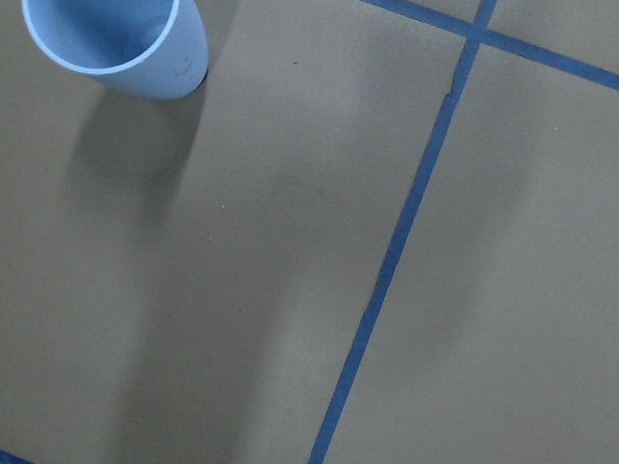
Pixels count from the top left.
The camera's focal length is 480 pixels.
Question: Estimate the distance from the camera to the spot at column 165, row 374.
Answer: Around 34.1 centimeters.

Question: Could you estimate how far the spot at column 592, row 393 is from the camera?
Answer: Its depth is about 32.9 centimeters.

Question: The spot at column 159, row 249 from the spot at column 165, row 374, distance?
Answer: Roughly 8.8 centimeters in a straight line.

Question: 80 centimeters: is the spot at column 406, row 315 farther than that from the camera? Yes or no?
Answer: no

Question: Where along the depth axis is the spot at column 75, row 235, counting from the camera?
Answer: The depth is 34.0 centimeters.

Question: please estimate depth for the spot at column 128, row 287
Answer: Approximately 34.0 centimeters.

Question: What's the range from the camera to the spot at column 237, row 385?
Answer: 33.9 centimeters from the camera.

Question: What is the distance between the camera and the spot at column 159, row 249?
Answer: Roughly 33.8 centimeters.

